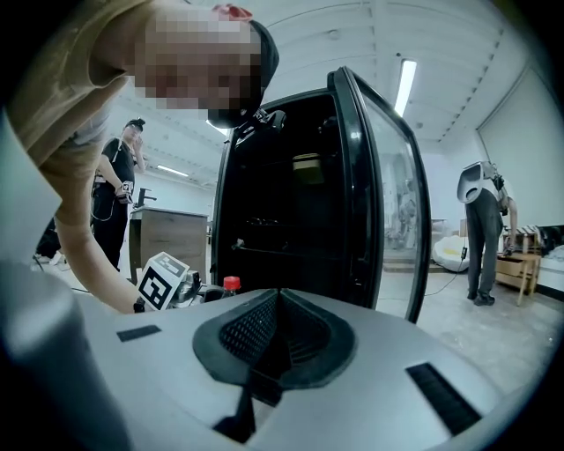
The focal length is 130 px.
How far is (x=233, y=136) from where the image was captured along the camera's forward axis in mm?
392

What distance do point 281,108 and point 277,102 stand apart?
0.080ft

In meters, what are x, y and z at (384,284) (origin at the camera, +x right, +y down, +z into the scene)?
(1.355, 0.833, 1.416)

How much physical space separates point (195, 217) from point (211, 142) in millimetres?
3332

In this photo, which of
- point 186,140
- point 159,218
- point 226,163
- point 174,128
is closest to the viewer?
point 226,163

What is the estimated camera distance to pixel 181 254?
69.4 cm

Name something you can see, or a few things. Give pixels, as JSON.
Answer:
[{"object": "open fridge", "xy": [290, 203]}]

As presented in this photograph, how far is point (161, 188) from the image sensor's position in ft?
12.830

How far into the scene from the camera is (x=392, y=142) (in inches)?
98.08

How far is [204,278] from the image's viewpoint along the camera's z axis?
33.28 inches

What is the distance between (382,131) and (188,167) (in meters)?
5.883

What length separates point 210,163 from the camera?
13.122 ft

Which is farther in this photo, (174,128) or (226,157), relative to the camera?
(174,128)

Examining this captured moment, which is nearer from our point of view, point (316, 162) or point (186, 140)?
point (316, 162)

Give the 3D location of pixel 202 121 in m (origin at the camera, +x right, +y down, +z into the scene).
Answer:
(-1.756, -2.188, 2.186)

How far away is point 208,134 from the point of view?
2.655 metres

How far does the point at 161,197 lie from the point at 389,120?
7213 mm

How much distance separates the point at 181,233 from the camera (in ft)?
2.305
